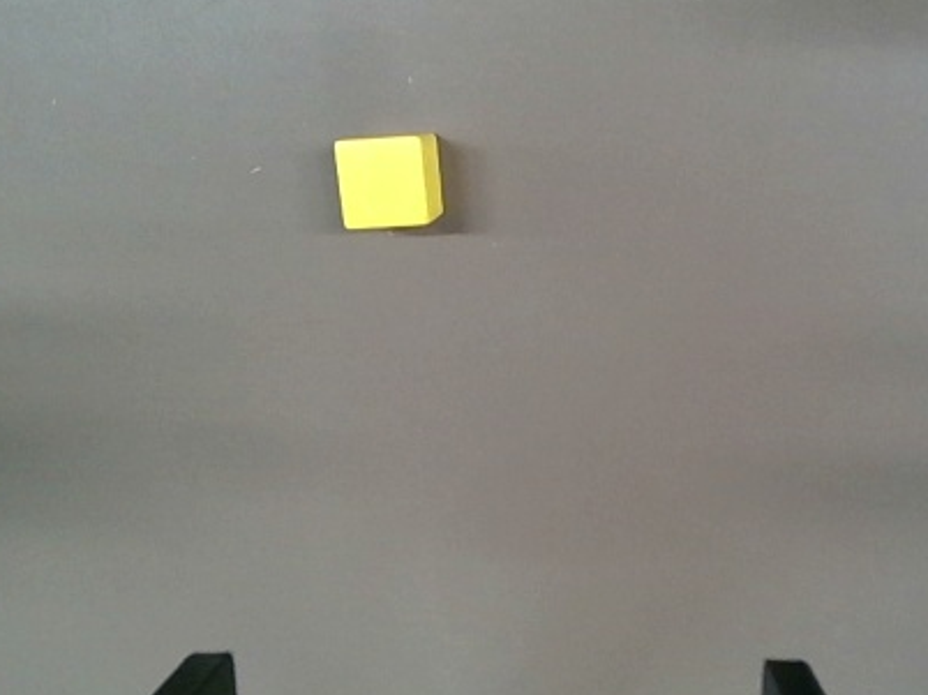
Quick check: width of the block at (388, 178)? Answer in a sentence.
That'd be about 5.6 cm.

